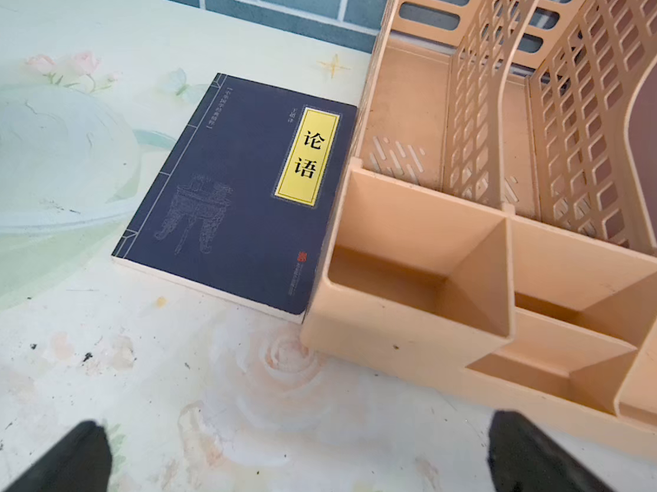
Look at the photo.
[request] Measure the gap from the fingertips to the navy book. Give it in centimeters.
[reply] 19.7
